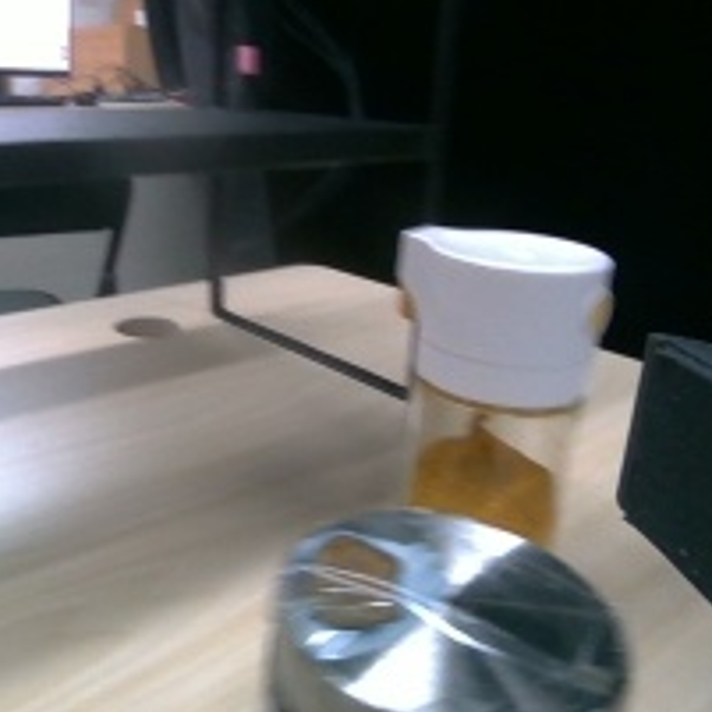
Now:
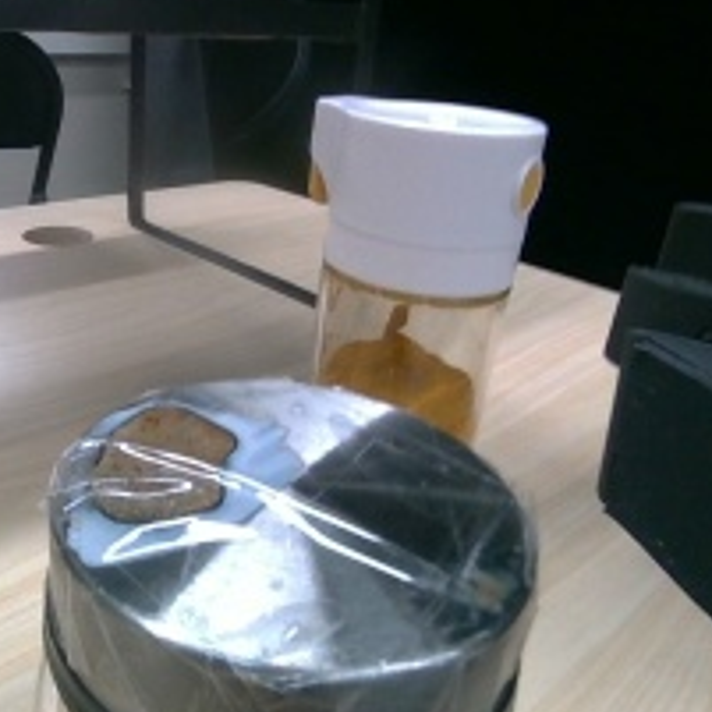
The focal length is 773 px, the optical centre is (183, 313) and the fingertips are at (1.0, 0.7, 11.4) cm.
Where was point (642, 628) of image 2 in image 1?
out of view
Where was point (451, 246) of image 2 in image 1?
[529, 365]
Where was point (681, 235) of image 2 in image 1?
out of view
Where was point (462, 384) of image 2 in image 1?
[543, 478]
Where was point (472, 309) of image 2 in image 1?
[551, 417]
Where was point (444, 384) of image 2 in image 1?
[527, 479]
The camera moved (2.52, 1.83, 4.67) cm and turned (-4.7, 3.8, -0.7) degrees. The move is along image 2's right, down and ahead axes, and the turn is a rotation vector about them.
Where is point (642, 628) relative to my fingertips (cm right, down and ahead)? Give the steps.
Match in image 1: out of view, so can't triangulate
Depth by eye ≈ 25.5 cm
Right of the camera ≈ 15.3 cm
Down from the camera ≈ 10.5 cm
From the fingertips = (right, down, depth) - fingertips = (15.3, 10.5, 25.5) - (1.0, 0.7, 11.4) = (14.3, 9.8, 14.1) cm
Between the fingers? no
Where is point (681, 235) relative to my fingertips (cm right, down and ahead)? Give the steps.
Match in image 1: out of view, so can't triangulate
Depth by eye ≈ 27.8 cm
Right of the camera ≈ 18.1 cm
Down from the camera ≈ -2.8 cm
From the fingertips = (right, down, depth) - fingertips = (18.1, -2.8, 27.8) - (1.0, 0.7, 11.4) = (17.1, -3.5, 16.4) cm
Between the fingers? no
